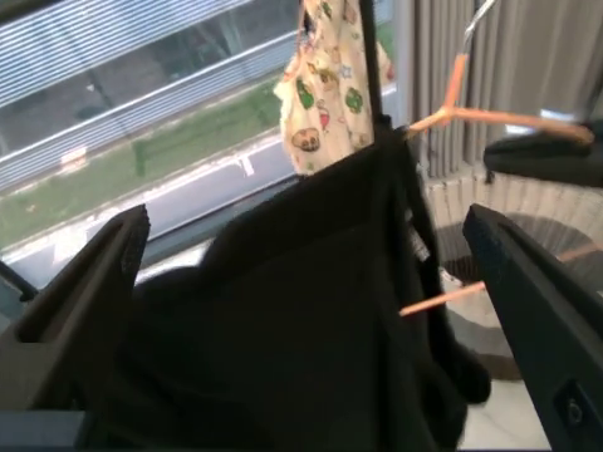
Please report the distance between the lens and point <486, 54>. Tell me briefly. Relative to the camera, point <486, 54> sits at a depth of 1.4 metres.
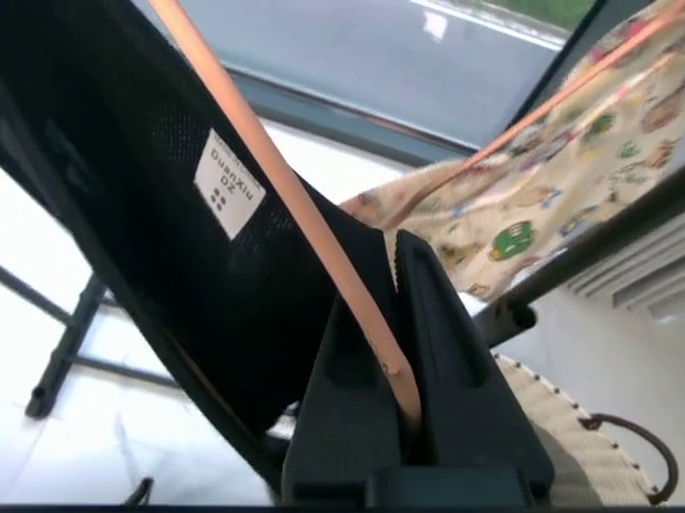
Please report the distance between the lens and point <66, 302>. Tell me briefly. Relative to the camera, point <66, 302> sits at a depth of 1.1 metres.
